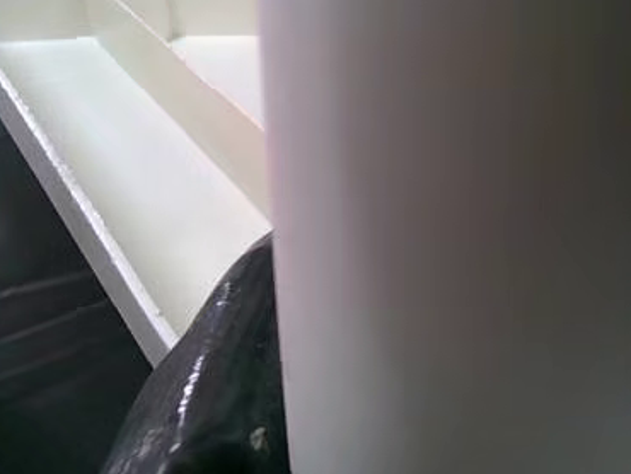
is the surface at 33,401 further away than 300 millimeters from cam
No.
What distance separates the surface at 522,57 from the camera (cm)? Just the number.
4.4
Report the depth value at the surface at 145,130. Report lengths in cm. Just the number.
26.5
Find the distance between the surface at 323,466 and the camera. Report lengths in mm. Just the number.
63
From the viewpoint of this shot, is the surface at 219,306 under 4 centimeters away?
No.
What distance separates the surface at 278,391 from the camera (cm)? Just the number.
6.5
